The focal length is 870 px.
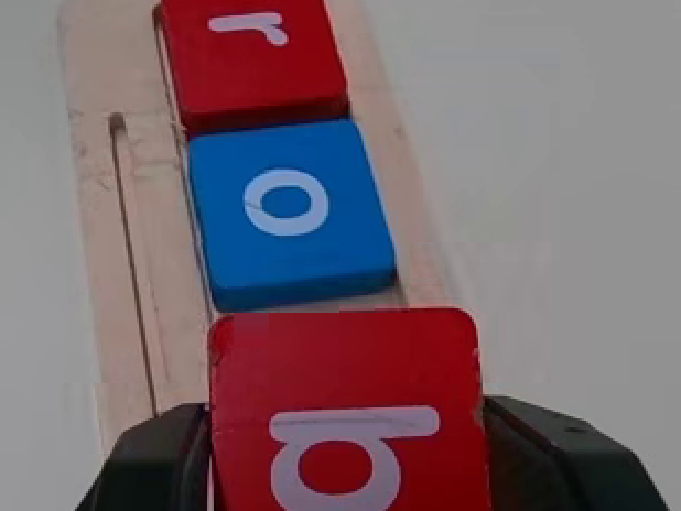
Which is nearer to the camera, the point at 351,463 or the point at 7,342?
the point at 351,463

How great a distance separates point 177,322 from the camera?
13.4 cm

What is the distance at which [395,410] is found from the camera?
97 millimetres

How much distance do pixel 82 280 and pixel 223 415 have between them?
61 millimetres

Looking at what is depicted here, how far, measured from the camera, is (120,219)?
14.4 centimetres

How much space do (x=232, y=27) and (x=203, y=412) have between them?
0.085 meters

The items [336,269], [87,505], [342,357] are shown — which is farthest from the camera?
[336,269]

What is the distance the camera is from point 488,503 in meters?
0.096

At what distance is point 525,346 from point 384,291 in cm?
2.6

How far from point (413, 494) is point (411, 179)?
7.8cm

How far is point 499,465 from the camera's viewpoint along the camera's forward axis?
94mm

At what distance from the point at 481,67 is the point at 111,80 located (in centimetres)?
7.2

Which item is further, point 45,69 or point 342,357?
point 45,69

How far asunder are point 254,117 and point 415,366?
6.8cm

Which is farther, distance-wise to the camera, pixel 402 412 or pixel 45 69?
pixel 45 69

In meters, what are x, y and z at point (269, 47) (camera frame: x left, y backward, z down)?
(0.013, -0.159, -0.037)

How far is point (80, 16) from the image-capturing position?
0.168 metres

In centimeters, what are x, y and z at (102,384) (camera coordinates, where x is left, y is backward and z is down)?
(3.7, -13.3, 2.0)

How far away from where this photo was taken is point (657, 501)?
0.073m

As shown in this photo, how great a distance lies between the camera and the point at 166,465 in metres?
0.078

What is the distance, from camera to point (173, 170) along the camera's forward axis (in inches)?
5.86

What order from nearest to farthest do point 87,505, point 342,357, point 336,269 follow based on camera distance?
point 87,505, point 342,357, point 336,269

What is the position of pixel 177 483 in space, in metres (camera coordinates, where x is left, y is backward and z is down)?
(0.014, -0.075, 0.020)
